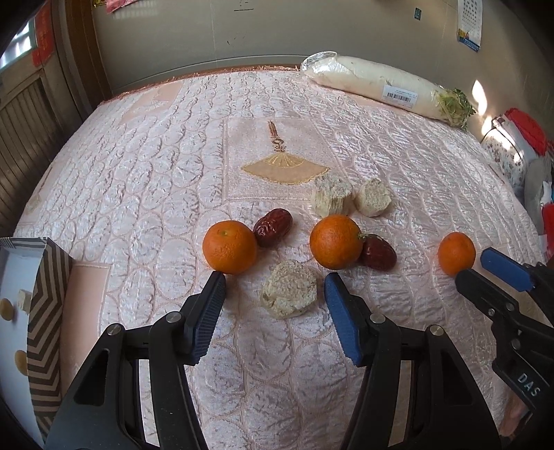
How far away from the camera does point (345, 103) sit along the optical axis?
265mm

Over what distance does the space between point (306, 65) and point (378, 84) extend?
0.402 feet

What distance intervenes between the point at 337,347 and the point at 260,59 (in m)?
0.685

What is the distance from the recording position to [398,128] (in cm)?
23.6

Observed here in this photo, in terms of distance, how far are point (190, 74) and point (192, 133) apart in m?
0.298

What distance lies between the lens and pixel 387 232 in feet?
0.480

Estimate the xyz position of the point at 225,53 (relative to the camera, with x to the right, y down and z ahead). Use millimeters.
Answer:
(-142, -503, 456)

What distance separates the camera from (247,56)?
0.477 metres

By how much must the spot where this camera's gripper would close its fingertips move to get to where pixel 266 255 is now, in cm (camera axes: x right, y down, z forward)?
(-0.5, -1.6, 0.5)

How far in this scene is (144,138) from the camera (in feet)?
0.709

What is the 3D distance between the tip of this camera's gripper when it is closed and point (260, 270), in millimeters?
11

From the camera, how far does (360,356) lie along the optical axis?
0.202ft

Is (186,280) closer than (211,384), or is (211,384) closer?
(211,384)

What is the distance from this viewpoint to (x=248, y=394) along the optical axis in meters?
0.088

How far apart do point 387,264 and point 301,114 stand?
206mm

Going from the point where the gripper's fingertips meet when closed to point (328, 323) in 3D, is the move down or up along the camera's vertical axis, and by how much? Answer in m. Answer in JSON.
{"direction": "down", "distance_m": 0.021}

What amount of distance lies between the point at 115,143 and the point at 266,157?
0.722 ft

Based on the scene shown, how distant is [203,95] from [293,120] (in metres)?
0.167

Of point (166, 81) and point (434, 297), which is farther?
point (166, 81)

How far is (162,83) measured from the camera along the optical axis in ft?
1.118

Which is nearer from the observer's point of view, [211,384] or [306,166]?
[211,384]

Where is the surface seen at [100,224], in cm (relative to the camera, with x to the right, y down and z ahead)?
(-15.6, -0.2, 14.6)

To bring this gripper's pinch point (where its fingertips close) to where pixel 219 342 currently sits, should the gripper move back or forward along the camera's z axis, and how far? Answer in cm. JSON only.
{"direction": "back", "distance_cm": 2.6}

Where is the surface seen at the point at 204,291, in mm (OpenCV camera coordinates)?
(-34, 32, 98)

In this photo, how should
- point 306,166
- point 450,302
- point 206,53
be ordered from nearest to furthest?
point 450,302 < point 306,166 < point 206,53

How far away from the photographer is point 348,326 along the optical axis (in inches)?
3.02

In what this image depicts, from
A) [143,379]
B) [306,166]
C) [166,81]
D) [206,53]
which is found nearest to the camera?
[143,379]
